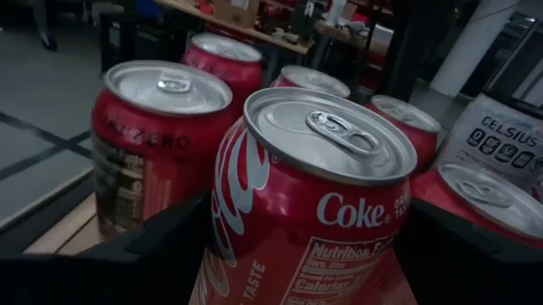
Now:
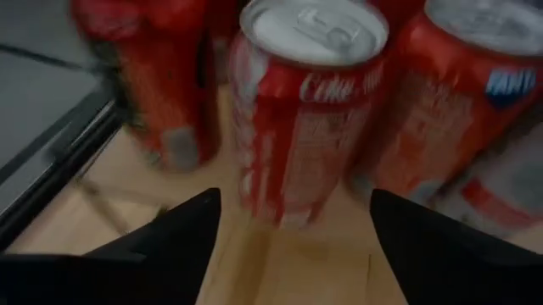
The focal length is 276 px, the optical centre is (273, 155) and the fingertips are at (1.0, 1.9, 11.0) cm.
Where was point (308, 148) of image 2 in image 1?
[316, 282]
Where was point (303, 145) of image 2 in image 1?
[310, 278]
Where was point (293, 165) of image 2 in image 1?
[288, 302]
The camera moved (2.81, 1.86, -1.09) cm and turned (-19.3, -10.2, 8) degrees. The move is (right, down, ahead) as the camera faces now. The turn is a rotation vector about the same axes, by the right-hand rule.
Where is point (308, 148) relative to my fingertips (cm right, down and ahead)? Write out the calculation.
Same point in image 1: (316, 282)
Lens distortion: small
Without the rotation = (316, 282) rotated by (19.3, 10.2, -8) degrees = (373, 174)
Shift in x = 373 − 308 = 65 px
Pixels from centre = 373 − 273 = 100 px
Depth = (focal length × move right − pixels from centre × move ahead) / shift = (276 × 2.81 − 100 × (-1.09)) / 65 = (775.56 − (-109)) / 65 = 884.56 / 65 = 13.6 cm
Right of the camera = (x − centre x) × depth / focal length = (308 − 273) × 13.6 / 276 = 1.7 cm
Down from the camera = (y − centre y) × depth / focal length = (148 − 155) × 13.6 / 276 = -0.3 cm
From the fingertips = (right, down, depth) − fingertips = (1.7, -0.3, 13.6) − (1.0, 1.9, 11.0) = (0.7, -2.2, 2.6) cm
Is that point where the fingertips would close? no
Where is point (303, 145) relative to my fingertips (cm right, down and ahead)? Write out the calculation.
Same point in image 1: (310, 278)
Lens distortion: small
Without the rotation = (310, 278) rotated by (19.3, 10.2, -8) degrees = (367, 171)
Shift in x = 367 − 303 = 64 px
Pixels from centre = 367 − 273 = 94 px
Depth = (focal length × move right − pixels from centre × move ahead) / shift = (276 × 2.81 − 94 × (-1.09)) / 64 = (775.56 − (-102.46)) / 64 = 878.02 / 64 = 13.7 cm
Right of the camera = (x − centre x) × depth / focal length = (303 − 273) × 13.7 / 276 = 1.5 cm
Down from the camera = (y − centre y) × depth / focal length = (145 − 155) × 13.7 / 276 = -0.5 cm
From the fingertips = (right, down, depth) − fingertips = (1.5, -0.5, 13.7) − (1.0, 1.9, 11.0) = (0.5, -2.4, 2.7) cm
Is that point where the fingertips would close? no
